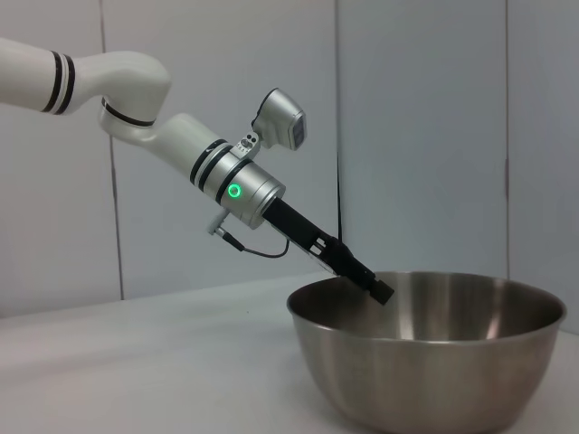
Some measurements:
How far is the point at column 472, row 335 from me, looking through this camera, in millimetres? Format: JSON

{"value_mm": 506}

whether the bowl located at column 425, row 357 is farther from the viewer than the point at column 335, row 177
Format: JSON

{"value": false}

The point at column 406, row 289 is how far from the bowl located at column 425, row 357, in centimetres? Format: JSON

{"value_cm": 18.7}

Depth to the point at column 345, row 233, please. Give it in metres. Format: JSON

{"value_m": 1.062}

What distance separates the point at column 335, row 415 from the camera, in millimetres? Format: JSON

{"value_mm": 453}

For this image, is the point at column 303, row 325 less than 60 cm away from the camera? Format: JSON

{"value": true}

